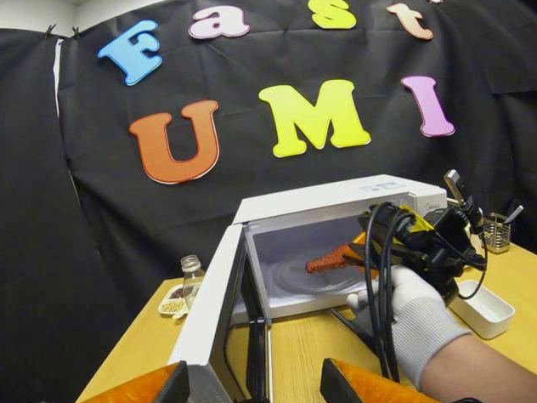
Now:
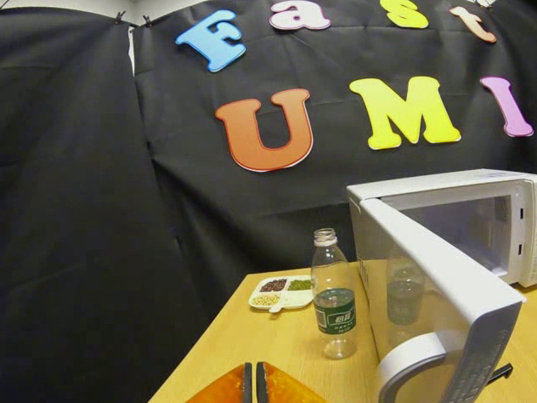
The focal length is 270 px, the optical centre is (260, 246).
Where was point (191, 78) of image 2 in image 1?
[109, 92]
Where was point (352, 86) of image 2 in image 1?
[261, 94]
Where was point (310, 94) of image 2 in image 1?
[219, 105]
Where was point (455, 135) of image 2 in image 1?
[365, 138]
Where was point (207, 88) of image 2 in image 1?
[123, 102]
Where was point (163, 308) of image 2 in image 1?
[93, 314]
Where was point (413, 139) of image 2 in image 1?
[319, 144]
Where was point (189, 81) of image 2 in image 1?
[108, 95]
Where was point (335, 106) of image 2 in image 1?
[243, 115]
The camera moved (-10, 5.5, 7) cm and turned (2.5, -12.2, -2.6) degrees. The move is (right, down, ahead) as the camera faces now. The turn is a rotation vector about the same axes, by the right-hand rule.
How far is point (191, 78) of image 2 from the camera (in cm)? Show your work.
Match in image 1: (109, 92)
Lens distortion: too large to triangulate
Depth by eye ≈ 72.6 cm
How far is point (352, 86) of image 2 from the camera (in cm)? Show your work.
Match in image 1: (261, 94)
Lens distortion: too large to triangulate
Depth by eye ≈ 67.3 cm
